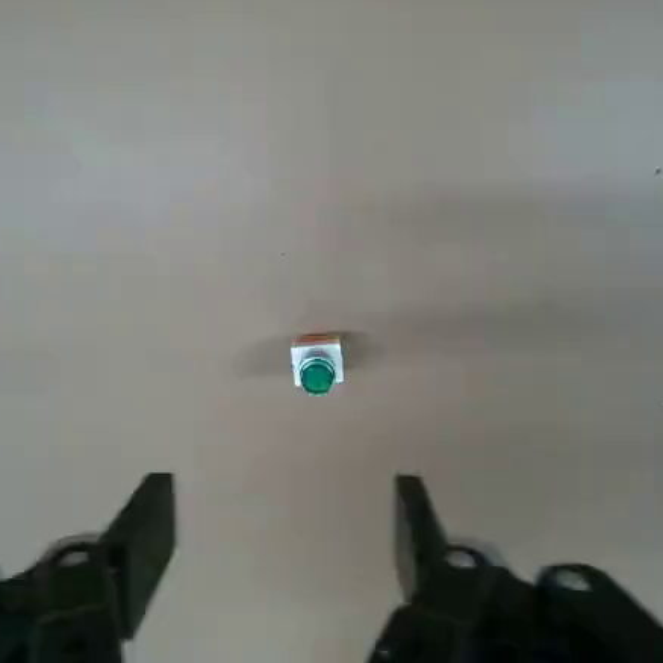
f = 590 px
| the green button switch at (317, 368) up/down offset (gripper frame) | down by 1in |
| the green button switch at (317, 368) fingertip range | 10in |
